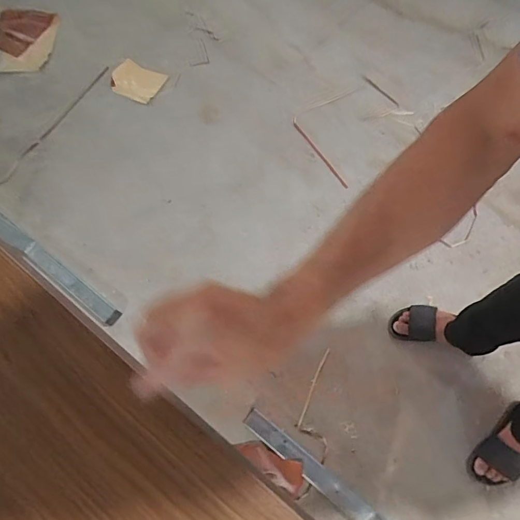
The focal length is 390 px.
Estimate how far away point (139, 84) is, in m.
1.490
